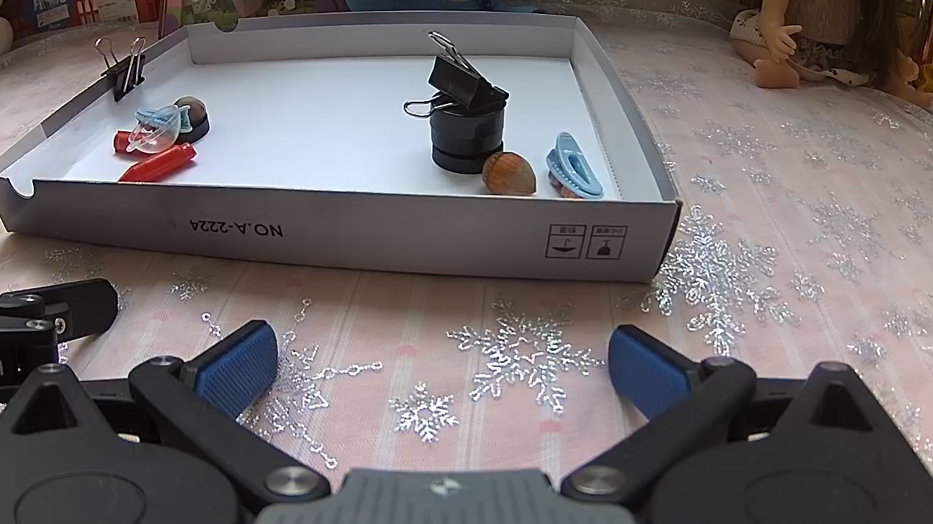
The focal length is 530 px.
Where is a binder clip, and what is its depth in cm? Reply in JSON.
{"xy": [123, 73], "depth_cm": 28.5}
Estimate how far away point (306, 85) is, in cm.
32.4
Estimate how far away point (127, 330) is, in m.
0.156
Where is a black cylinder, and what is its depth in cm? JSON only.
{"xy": [462, 136], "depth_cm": 22.6}
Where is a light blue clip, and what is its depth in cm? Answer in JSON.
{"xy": [568, 168], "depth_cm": 21.7}
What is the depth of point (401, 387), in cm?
14.6
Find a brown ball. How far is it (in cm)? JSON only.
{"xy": [506, 174], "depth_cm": 21.3}
